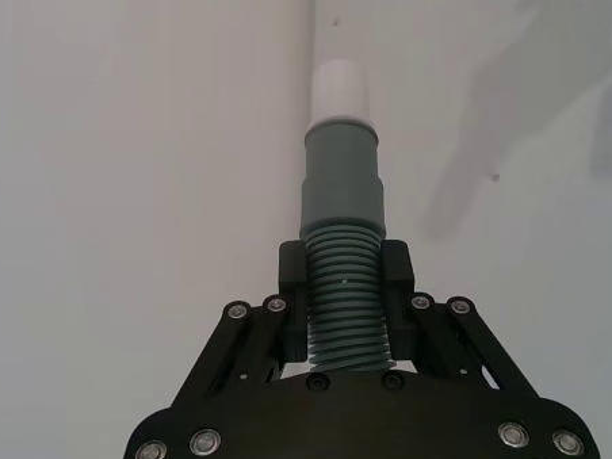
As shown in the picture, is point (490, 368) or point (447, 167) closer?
point (490, 368)

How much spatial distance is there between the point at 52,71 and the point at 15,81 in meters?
0.025

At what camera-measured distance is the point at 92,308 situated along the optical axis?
336mm

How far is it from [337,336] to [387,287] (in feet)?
0.065

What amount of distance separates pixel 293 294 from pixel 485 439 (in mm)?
68

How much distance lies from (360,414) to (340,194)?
0.076 meters

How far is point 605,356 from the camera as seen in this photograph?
0.697 feet

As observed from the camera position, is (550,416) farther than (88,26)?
No

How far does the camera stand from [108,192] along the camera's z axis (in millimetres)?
363

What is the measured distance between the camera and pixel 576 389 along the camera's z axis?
0.709ft

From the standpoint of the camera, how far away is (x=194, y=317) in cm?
37.1

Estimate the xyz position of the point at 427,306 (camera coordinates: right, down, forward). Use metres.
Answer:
(0.033, 0.021, 0.147)

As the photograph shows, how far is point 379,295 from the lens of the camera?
15.6 cm

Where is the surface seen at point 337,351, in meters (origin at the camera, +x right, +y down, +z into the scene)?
(0.009, 0.034, 0.151)

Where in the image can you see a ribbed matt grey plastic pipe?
(340, 179)

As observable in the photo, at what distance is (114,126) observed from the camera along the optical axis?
14.70 inches

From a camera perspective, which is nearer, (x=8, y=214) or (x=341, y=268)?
(x=341, y=268)

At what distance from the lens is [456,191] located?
30.3 centimetres
